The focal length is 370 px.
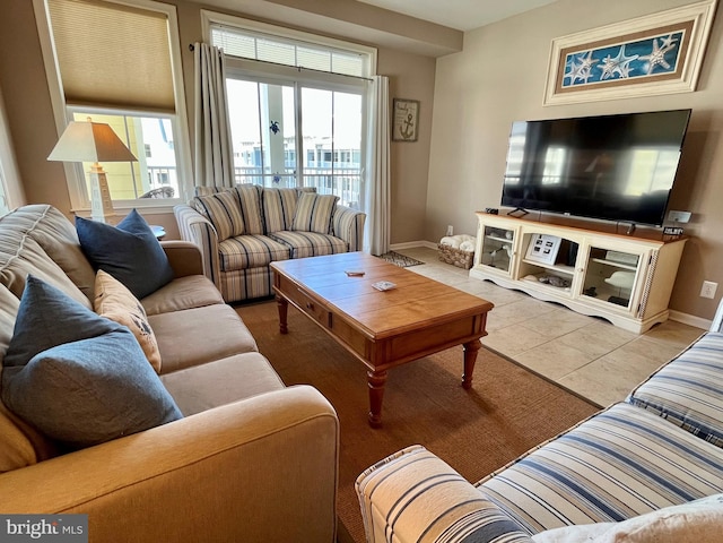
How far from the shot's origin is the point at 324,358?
225cm

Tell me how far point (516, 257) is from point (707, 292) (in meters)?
1.36

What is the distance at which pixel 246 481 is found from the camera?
0.75 meters

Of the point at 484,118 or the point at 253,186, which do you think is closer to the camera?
the point at 253,186

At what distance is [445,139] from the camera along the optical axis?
4.69 metres

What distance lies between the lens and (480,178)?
430 centimetres

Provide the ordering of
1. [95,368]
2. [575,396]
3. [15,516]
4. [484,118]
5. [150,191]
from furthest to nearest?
[484,118] > [150,191] > [575,396] > [95,368] > [15,516]

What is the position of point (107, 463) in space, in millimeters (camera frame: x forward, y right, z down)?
(657, -453, 342)

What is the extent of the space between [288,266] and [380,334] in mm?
1059

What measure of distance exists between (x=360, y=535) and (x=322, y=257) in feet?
5.65

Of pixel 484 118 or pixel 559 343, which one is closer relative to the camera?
pixel 559 343

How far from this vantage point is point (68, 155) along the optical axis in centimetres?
221

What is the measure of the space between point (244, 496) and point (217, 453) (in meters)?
0.12

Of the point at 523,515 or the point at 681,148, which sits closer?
the point at 523,515

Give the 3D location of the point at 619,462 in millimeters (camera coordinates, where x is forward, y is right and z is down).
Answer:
(941, 661, 487)

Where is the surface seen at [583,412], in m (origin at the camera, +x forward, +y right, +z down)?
(1.82, 1.10, 0.70)

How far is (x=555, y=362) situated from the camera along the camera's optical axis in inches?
89.3

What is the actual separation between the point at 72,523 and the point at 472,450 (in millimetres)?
1392

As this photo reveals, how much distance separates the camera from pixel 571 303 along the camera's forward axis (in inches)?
120

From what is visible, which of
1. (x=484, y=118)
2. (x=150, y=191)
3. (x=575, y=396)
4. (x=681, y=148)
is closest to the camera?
(x=575, y=396)

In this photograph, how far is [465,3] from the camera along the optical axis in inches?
136

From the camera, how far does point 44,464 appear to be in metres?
0.64

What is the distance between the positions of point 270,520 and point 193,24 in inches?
150
